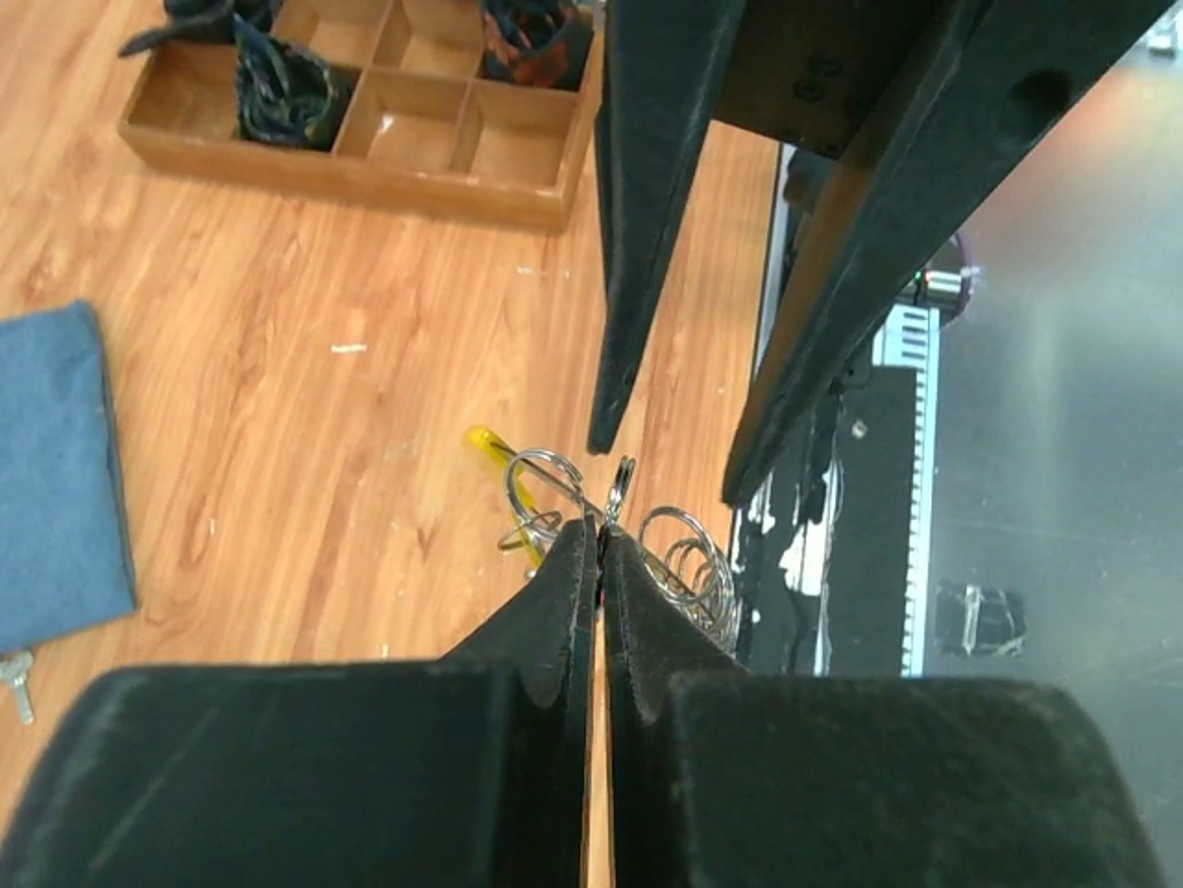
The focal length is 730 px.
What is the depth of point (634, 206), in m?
0.112
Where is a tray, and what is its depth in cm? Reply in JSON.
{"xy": [437, 139], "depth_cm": 58.3}
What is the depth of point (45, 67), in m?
0.618
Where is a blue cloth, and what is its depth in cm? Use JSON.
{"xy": [67, 578], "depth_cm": 46.8}
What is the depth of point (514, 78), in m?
0.536
